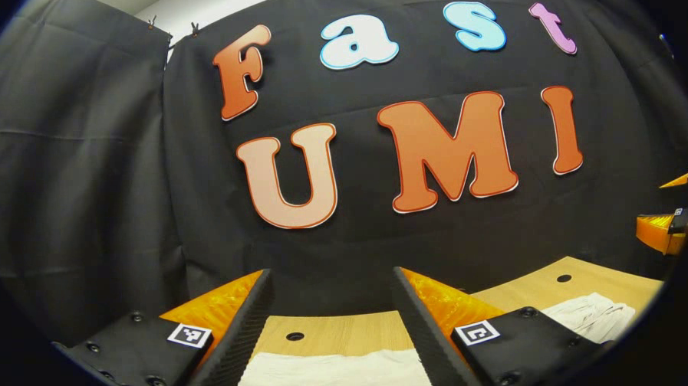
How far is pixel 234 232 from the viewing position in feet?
2.51

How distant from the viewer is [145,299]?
536mm

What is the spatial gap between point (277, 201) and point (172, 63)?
2.833ft

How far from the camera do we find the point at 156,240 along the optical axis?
0.65m

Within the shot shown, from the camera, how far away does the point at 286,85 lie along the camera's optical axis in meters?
0.68

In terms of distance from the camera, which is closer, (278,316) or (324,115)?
(324,115)

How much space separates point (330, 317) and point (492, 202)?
0.68m

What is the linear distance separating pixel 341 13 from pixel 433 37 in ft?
1.08

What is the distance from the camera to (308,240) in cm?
70.8

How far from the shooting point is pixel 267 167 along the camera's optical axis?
69.7cm

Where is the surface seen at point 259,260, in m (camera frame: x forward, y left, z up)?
(0.759, 0.276, -0.264)

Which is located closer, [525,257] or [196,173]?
[525,257]

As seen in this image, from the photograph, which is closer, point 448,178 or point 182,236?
point 448,178

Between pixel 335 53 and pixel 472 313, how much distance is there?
772mm

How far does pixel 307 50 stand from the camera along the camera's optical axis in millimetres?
652

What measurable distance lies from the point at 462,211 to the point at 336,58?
2.045 ft

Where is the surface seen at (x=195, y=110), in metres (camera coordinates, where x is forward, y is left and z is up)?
(0.732, 0.546, 0.331)

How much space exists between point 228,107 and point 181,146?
9.83 inches

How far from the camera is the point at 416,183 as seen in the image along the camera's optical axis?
0.62m

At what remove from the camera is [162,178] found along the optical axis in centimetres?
73.0

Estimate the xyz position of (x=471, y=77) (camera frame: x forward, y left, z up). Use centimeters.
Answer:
(56.0, -37.3, 35.9)
